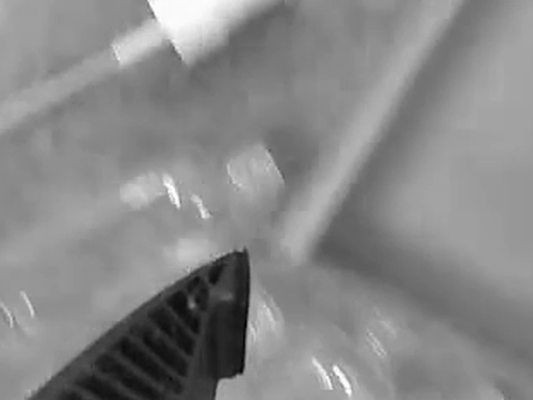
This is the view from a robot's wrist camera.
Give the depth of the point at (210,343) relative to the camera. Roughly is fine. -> 12cm
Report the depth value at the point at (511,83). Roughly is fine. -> 28cm
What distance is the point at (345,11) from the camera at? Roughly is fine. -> 27cm
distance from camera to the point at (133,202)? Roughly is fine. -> 27cm
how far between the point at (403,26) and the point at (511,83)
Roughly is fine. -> 5cm
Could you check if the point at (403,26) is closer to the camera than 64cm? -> yes
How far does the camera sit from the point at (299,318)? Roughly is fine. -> 27cm
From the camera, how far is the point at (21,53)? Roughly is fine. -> 26cm
